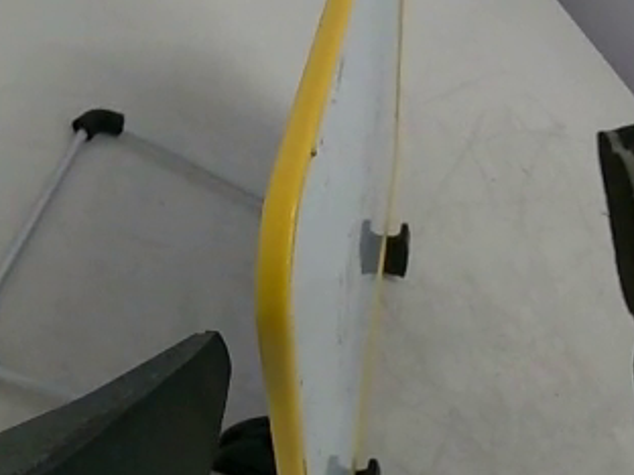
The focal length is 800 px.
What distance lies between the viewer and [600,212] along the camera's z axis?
626 mm

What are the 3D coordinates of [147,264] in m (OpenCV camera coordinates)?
(-0.075, 0.013, 0.374)

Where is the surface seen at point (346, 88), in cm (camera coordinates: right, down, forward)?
(0.7, -3.5, 19.1)

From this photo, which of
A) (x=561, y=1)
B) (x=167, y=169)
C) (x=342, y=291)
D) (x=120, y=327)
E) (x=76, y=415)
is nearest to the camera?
(x=76, y=415)

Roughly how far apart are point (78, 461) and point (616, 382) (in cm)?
46.2

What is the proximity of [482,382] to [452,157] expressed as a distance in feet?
0.621

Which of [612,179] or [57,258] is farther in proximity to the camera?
[57,258]

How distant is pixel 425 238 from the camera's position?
48.7cm

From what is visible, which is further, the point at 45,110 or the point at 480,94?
the point at 480,94

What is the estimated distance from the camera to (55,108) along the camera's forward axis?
1.330 ft

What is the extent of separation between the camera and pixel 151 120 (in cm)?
43.3

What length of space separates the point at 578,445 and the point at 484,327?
0.086m

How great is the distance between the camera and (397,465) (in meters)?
0.367

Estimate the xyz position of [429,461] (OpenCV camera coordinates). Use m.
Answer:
(0.054, 0.108, 0.377)

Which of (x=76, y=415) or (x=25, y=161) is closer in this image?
(x=76, y=415)

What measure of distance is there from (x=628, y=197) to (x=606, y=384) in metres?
0.287

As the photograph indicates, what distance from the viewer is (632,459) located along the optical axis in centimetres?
45.4

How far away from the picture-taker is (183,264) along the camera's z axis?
1.261ft

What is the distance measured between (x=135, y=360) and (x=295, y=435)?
0.193 m

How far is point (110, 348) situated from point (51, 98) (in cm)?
13.8

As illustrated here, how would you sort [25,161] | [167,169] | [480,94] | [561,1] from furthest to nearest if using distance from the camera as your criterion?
[561,1] > [480,94] > [167,169] > [25,161]

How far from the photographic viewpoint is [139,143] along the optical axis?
0.419m

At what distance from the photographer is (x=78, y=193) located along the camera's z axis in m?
0.380
